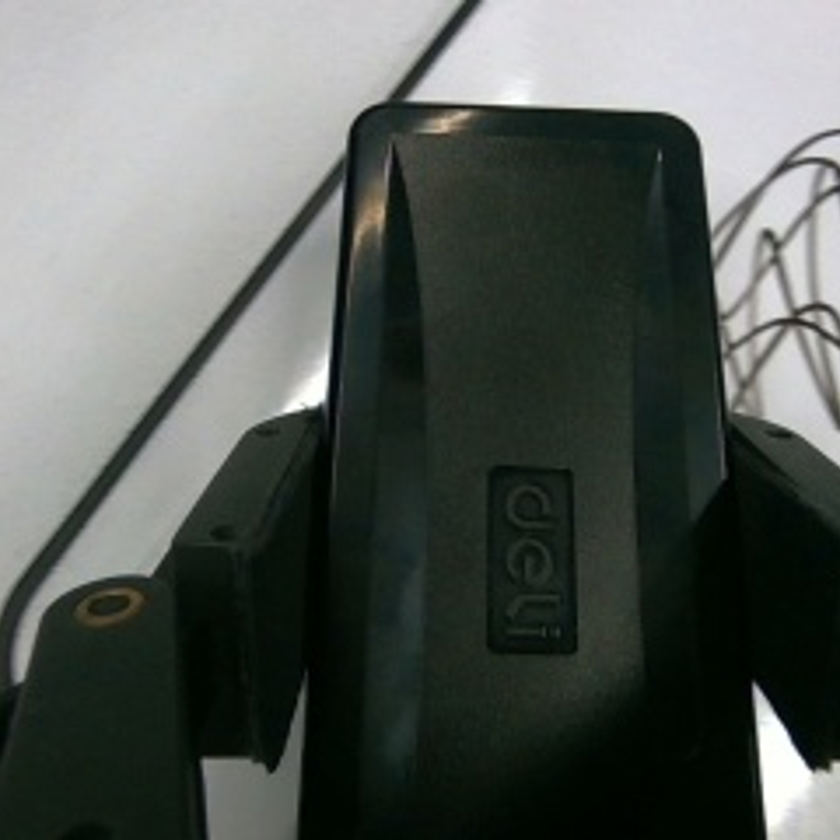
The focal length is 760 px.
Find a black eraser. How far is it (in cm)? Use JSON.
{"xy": [530, 474], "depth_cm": 7.8}
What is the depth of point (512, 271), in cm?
8.6
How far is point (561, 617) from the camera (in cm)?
7.3
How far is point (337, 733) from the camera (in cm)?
7.1
